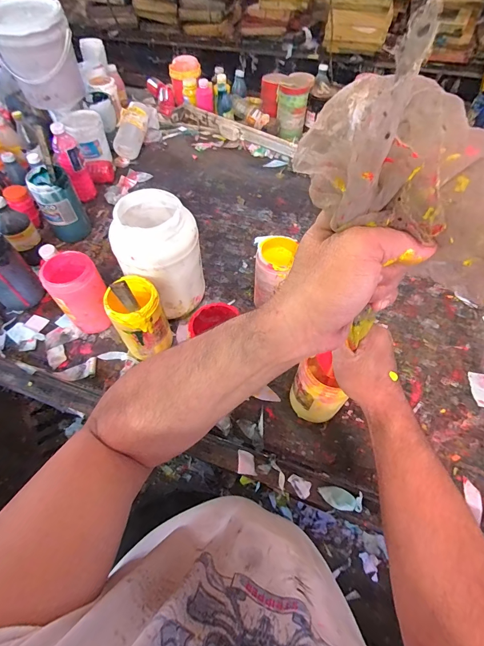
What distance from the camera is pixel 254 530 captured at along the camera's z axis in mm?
410

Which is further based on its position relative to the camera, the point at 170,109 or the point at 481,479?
the point at 170,109

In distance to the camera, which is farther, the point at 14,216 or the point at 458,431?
the point at 14,216

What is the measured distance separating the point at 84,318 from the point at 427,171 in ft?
2.072

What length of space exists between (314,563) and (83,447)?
12.72 inches

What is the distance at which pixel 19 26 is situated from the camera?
742mm

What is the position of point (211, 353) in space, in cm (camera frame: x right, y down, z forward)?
(-2.5, 2.5, 26.4)

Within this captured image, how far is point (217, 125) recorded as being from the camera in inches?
42.43

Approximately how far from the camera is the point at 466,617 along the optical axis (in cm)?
27.0

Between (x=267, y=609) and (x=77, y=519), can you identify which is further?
(x=267, y=609)

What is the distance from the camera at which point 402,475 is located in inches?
13.48

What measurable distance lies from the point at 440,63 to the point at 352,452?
4.931 ft

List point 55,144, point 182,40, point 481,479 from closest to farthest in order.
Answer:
point 481,479 < point 55,144 < point 182,40

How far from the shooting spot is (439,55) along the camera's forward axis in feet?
4.006

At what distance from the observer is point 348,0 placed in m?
1.236

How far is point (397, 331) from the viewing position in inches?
27.89

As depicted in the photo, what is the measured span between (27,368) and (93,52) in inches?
51.77

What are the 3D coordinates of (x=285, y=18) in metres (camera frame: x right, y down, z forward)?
(0.179, -1.257, 1.327)

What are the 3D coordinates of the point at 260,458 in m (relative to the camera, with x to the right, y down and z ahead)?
(0.032, 0.238, 0.568)

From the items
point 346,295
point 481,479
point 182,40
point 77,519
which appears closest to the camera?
point 346,295

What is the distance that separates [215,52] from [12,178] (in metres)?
1.263

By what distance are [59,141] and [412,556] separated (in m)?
1.031

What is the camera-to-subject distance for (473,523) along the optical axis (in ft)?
1.019
